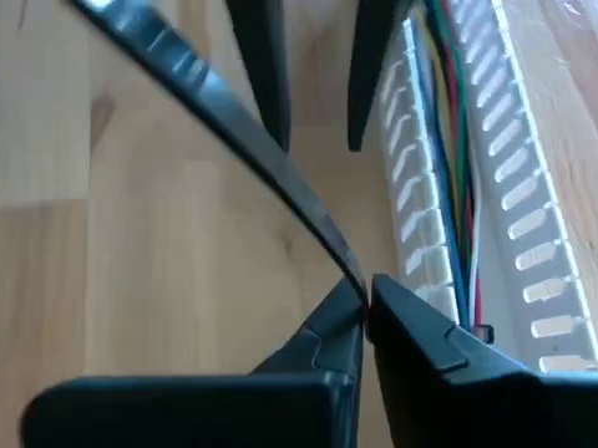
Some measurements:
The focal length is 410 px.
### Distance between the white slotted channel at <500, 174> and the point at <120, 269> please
approx. 183mm

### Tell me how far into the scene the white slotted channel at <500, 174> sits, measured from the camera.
approx. 196mm

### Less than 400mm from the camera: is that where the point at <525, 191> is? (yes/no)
yes

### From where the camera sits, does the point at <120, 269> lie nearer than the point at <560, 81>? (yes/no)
yes

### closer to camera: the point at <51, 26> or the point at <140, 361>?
the point at <140, 361>

